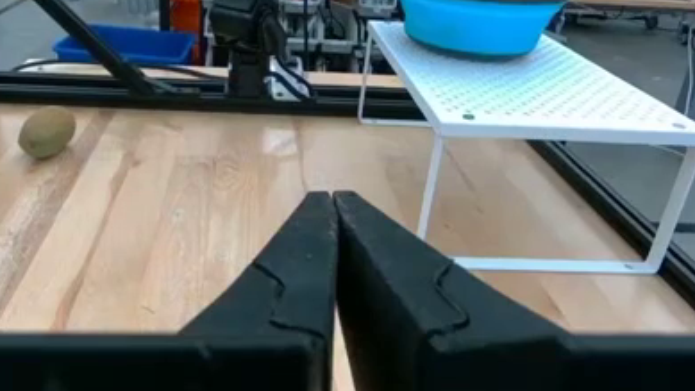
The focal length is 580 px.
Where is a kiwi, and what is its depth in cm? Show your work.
Location: (49, 127)
Opposite edges: (26, 153), (68, 111)
Apparent span = sqrt((68 - 26)^2 + (153 - 111)^2) = 59 px
Actual span: about 6.4 cm
Depth = focal length * actual span / apparent span = 580 * 6.4 / 59 = 62.9 cm
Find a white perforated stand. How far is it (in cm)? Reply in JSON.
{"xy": [542, 95], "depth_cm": 50.6}
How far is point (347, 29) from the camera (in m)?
2.475
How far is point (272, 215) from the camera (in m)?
0.556
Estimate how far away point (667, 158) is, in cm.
277.4
